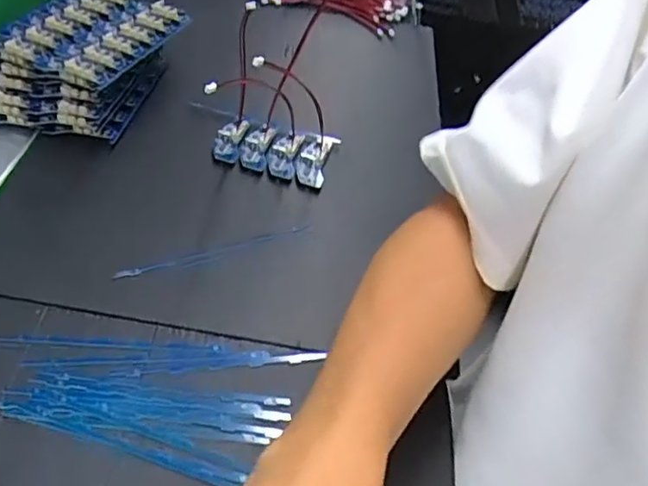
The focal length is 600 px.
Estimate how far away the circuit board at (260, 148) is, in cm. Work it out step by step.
Edges: (266, 123), (251, 171)
Real size ≈ 4.5 cm
Apparent size = sqrt((266 - 251)^2 + (171 - 123)^2) = 50 px
Distance = focal length * real size / apparent size = 600 * 4.5 / 50 = 54.0 cm
